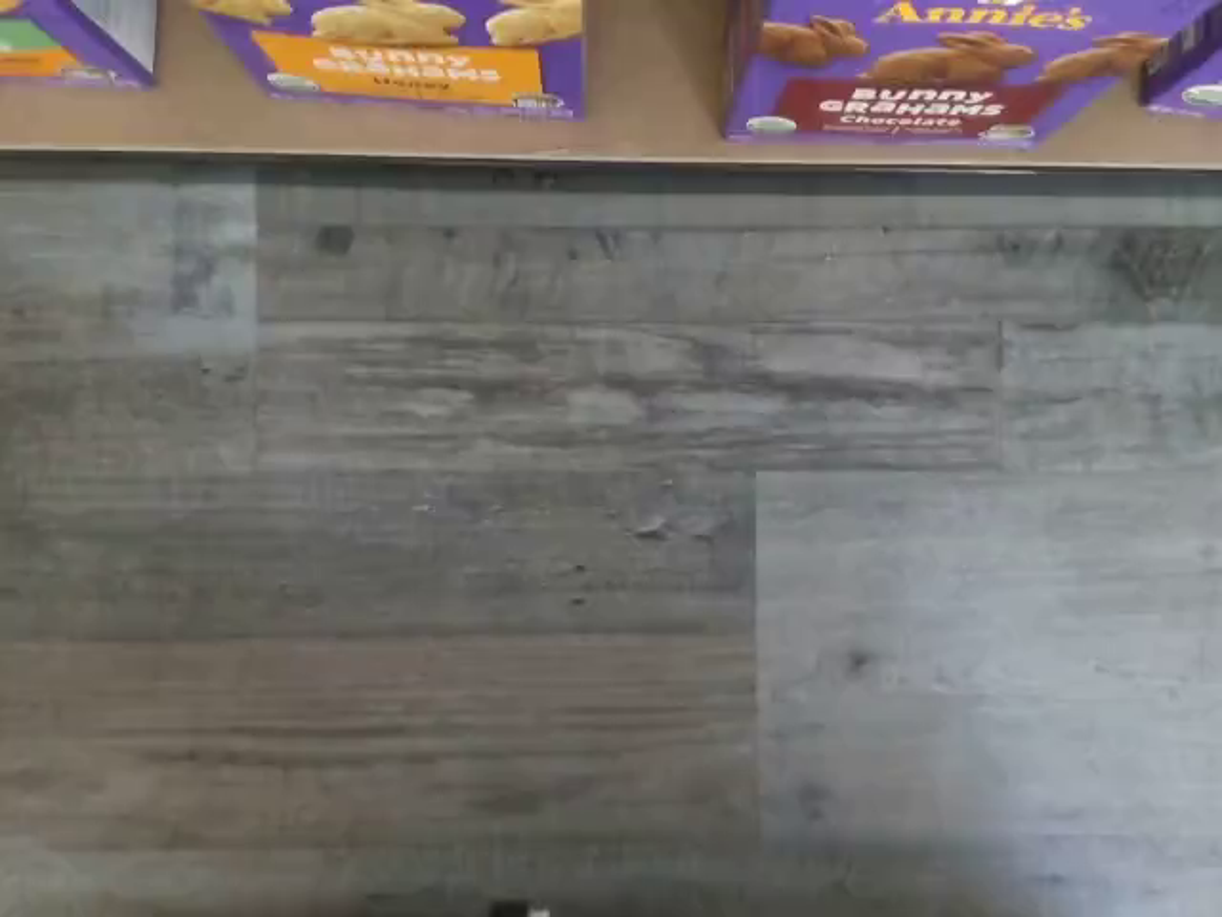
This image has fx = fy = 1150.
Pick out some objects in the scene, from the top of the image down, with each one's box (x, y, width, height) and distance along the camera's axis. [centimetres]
1. purple cracker box: [195, 0, 391, 120], 43.3 cm
2. purple cracker box: [727, 0, 489, 147], 41.7 cm

